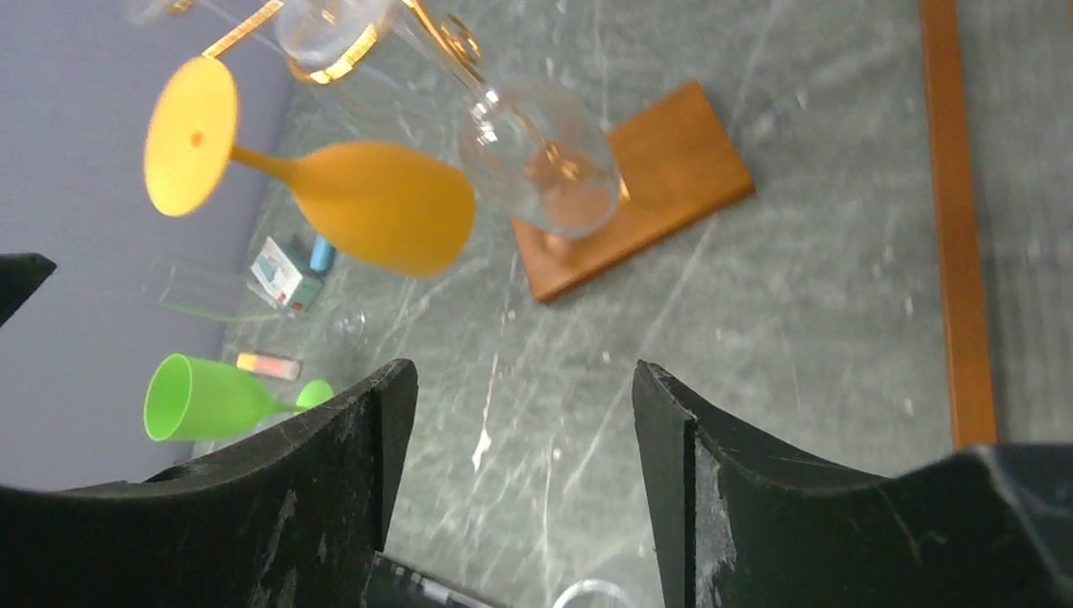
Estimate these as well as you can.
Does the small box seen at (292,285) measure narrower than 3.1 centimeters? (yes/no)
No.
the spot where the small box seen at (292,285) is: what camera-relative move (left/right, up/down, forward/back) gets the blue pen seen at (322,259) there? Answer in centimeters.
Left by 3.2 centimeters; down by 3.4 centimeters; back by 1.3 centimeters.
